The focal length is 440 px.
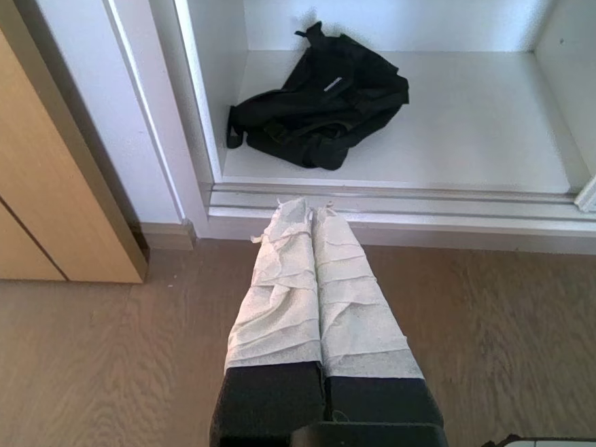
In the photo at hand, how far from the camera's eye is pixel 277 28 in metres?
1.18

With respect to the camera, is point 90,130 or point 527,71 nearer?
point 90,130

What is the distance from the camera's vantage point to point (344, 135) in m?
0.91

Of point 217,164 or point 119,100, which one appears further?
point 217,164

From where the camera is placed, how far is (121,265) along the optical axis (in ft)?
2.61

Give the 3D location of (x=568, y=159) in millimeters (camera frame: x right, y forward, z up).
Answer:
(576, 984, 136)

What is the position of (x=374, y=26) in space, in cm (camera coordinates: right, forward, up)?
(19.7, 117.1, 51.1)

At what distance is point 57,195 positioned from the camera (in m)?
0.63

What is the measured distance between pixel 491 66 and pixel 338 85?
0.49m

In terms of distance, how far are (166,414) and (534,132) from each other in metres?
0.97

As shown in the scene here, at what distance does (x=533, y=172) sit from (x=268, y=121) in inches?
22.31

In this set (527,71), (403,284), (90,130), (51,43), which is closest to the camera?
(51,43)

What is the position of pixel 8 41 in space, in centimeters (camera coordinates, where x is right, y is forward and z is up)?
(-30.1, 43.7, 19.0)

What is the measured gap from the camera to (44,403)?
728mm

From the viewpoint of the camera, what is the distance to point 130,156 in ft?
2.38

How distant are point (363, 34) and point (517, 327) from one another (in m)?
0.81

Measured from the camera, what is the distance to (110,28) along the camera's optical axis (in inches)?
21.42

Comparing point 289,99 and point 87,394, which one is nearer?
point 87,394

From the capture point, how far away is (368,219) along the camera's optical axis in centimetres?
89.0

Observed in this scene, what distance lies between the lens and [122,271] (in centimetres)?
81.4

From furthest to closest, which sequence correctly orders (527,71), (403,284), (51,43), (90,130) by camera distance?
(527,71) → (403,284) → (90,130) → (51,43)

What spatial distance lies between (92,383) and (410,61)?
1.07m

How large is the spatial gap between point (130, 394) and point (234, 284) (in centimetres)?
27.6
